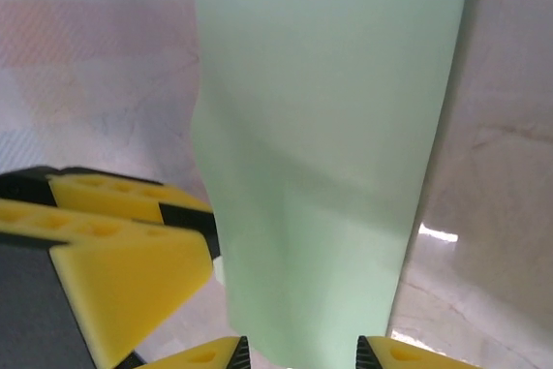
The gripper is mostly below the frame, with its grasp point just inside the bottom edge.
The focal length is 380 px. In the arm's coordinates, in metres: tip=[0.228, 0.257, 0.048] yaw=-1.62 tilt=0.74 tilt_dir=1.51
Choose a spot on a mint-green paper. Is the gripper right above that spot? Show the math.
Mint-green paper: pixel (325, 70)
Going straight down, the gripper lands at: (386, 282)
Error right in the picture ≈ -0.024 m
Error up in the picture ≈ 0.061 m
Picture right, in the arm's axes = (cos(yaw), sin(yaw)) = (cos(-1.62), sin(-1.62)) = (-0.049, -0.999)
Picture up, in the arm's axes = (-sin(yaw), cos(yaw)) = (0.999, -0.049)
Move = error right × picture right + error up × picture up = -0.024 × (-0.049, -0.999) + 0.061 × (0.999, -0.049) = (0.062, 0.021) m
Target = tip + move = (0.228, 0.257) + (0.062, 0.021) = (0.290, 0.278) m
Length of the move = √(0.062² + 0.021²) = 0.065 m
Lined up (within 0.02 m)? 0.065 ≥ 0.02, so no
